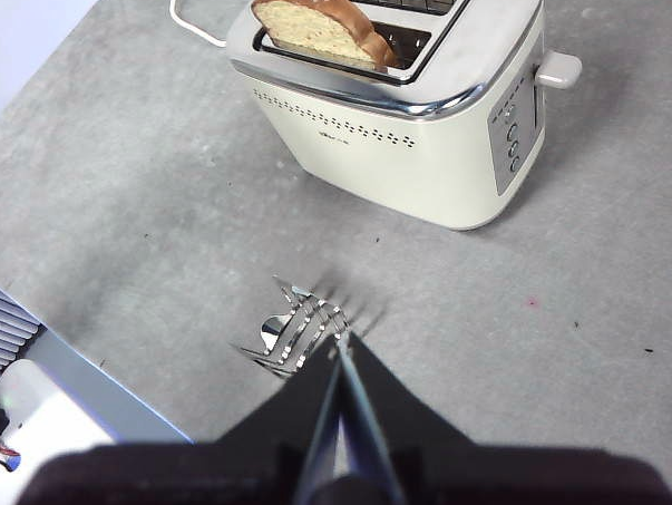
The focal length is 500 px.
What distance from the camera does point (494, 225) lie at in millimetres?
465

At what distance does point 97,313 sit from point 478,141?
469mm

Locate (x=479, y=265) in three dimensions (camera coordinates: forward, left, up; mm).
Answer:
(454, -130, -12)

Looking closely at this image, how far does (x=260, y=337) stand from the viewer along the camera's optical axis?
0.50 meters

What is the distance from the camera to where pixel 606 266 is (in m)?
0.41

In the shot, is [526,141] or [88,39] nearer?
[526,141]

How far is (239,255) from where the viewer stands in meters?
0.56

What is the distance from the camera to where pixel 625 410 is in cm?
36.6

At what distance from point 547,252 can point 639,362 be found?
4.38 inches

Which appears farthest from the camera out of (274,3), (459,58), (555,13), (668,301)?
(555,13)

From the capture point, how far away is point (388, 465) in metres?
0.07

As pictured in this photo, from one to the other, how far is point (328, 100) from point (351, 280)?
18.6cm

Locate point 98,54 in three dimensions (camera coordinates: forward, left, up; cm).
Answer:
(84.3, 39.5, 33.1)

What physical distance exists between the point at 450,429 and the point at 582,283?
37.9 cm

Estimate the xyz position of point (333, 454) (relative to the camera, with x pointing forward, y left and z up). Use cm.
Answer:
(11.1, 0.0, -4.4)

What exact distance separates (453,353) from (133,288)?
0.37 m

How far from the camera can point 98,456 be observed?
57mm

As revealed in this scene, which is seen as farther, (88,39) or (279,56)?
(88,39)

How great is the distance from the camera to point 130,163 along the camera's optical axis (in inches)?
27.07

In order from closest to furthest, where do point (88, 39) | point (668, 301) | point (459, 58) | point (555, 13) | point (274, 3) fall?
point (459, 58) < point (274, 3) < point (668, 301) < point (555, 13) < point (88, 39)

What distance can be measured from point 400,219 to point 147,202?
336mm

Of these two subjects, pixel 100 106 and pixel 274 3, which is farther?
pixel 100 106

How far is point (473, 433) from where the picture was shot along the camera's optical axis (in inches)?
15.57
